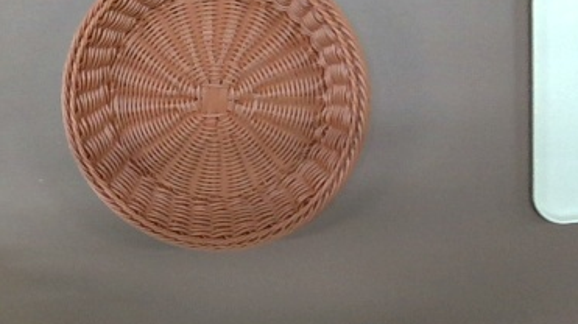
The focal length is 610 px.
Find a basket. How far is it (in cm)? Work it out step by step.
Pixel: (217, 80)
Endpoints: (63, 97), (366, 97)
Size in pixels = 366 - 63 = 303 px
Physical size ~ 28.9 cm
Depth = focal length * physical size / size in pixels = 610 * 28.9 / 303 = 58.2 cm
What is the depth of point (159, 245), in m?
0.668
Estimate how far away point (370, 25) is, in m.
0.609
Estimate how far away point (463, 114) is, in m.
0.625
